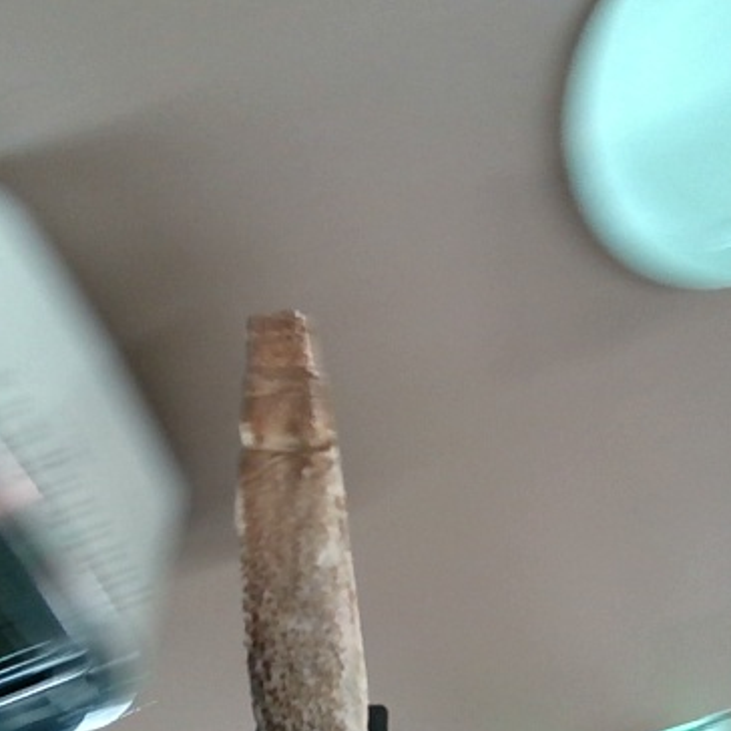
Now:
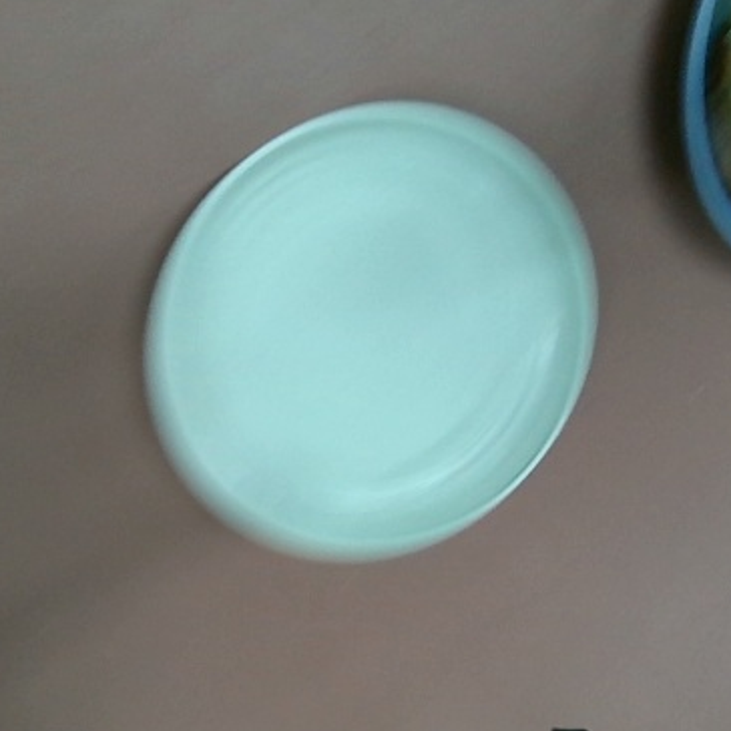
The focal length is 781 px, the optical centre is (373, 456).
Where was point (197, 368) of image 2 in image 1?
[597, 89]
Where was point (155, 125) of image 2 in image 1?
out of view
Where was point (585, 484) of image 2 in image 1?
out of view
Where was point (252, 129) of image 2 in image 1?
out of view
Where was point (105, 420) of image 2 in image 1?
[510, 128]
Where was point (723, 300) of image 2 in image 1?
out of view
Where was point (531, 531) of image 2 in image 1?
out of view
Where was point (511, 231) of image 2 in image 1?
out of view
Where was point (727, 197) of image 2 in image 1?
out of view
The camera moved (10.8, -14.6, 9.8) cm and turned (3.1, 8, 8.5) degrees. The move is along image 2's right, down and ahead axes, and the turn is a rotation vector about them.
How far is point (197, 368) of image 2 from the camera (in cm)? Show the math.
Same point in image 1: (597, 89)
Lens distortion: small
Without the rotation = (597, 89) rotated by (-3.1, -8, -8.5) degrees = (429, 128)
Parallax in y = 128 − 368 = -240 px
Pixels from centre = 128 − 456 = -328 px
Depth = (focal length × move down − pixels from centre × move ahead) / parallax = (781 × (-14.6) − (-328) × 9.8) / (-240) = (-11402.6 − (-3214.4)) / (-240) = -8188.2 / (-240) = 34.1 cm
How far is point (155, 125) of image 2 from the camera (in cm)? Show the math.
Same point in image 1: out of view, so can't triangulate
Depth ≈ 30.3 cm
